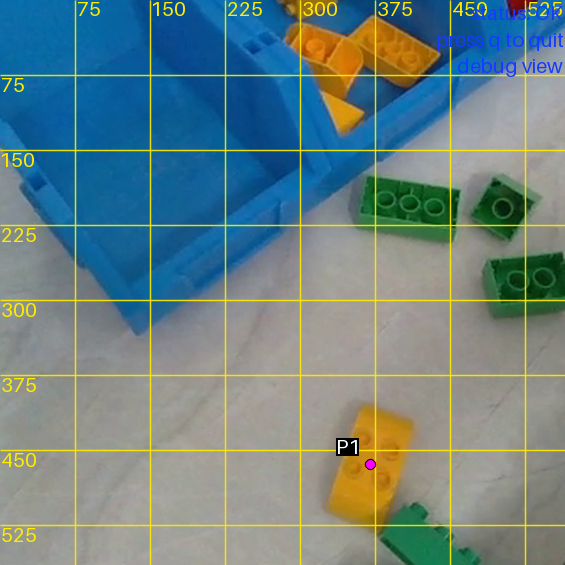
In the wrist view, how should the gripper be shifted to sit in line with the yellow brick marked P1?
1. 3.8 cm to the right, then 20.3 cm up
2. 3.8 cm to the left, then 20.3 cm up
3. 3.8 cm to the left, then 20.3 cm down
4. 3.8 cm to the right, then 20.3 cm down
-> 4. 3.8 cm to the right, then 20.3 cm down
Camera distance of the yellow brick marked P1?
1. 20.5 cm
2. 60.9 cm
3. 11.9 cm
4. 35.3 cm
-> 4. 35.3 cm
